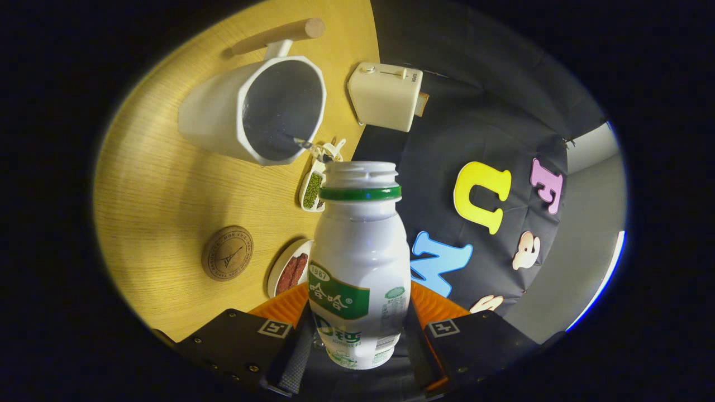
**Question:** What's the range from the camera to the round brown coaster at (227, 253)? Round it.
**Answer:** 24 centimetres.

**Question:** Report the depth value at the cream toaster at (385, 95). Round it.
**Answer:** 38 centimetres.

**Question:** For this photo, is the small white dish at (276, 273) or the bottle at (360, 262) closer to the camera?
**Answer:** The bottle.

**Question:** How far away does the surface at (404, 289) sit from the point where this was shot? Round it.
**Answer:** 9 centimetres.

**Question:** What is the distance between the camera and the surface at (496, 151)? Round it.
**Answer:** 75 centimetres.

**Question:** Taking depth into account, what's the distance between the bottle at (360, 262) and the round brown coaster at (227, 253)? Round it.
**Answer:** 28 centimetres.

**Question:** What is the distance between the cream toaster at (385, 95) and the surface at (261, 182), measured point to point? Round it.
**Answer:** 38 centimetres.

